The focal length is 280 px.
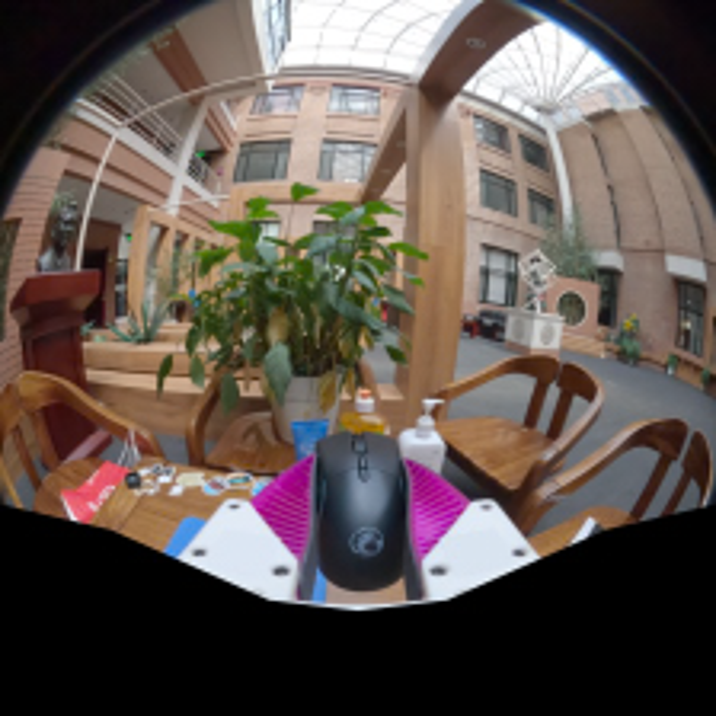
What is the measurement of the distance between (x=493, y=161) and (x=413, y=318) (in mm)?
9265

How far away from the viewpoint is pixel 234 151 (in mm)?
5851

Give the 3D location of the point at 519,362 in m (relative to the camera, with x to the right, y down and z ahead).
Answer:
(0.846, 0.029, 1.298)

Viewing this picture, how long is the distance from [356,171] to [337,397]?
775.0cm

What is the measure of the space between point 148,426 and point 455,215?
234.8 cm

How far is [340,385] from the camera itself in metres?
0.907

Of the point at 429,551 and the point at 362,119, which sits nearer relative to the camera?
the point at 429,551

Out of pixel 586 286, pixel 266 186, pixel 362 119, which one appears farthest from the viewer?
pixel 586 286

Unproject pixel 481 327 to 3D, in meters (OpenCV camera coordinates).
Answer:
(3.376, -0.814, 7.170)

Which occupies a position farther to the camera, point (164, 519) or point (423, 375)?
point (423, 375)

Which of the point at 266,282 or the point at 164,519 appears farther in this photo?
the point at 266,282

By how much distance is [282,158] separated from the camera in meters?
6.316

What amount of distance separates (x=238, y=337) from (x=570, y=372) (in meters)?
1.364

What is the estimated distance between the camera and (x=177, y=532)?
1.035 ft

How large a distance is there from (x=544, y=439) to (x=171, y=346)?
104.48 inches

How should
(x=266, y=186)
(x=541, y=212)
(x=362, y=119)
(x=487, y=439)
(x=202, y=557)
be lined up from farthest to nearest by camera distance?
(x=541, y=212) > (x=362, y=119) > (x=266, y=186) > (x=487, y=439) > (x=202, y=557)

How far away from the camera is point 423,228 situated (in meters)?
1.427

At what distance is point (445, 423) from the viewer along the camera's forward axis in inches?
47.28

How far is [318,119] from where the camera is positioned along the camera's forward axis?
229.93 inches

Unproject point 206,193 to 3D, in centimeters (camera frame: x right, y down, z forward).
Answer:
(-408.0, -438.9, 567.9)

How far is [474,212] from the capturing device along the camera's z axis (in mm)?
7352

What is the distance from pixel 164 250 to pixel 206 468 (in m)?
5.962

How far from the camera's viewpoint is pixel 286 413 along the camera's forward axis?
2.912ft
